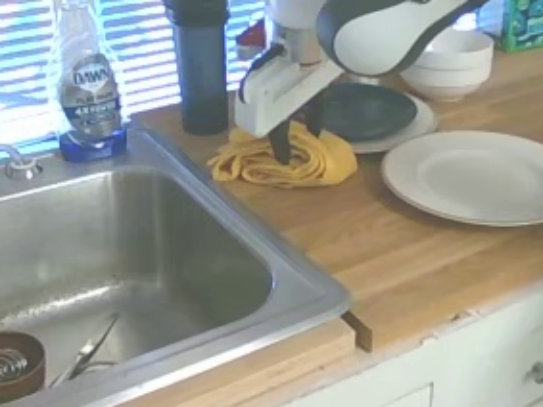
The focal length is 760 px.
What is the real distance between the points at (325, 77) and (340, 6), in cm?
23.1
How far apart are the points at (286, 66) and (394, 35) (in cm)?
18.3
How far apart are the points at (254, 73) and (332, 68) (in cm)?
13.9
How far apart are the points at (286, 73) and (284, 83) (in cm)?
1.6
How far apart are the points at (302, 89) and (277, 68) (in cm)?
6.3
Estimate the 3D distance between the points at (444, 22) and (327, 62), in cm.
24.7
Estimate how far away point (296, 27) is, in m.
0.812
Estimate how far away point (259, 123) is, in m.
0.854
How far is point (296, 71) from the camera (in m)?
0.861
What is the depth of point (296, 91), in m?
0.881
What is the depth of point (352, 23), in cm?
68.7
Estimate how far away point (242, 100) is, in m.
0.847
